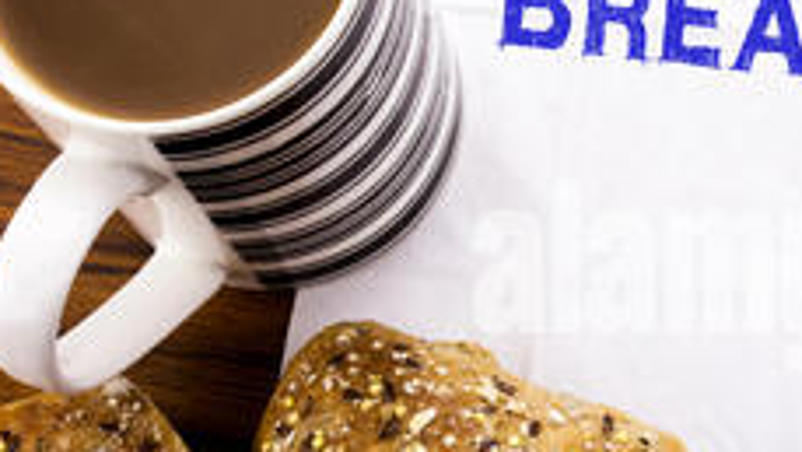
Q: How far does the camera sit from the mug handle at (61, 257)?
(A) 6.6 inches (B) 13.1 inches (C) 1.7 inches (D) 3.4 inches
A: B
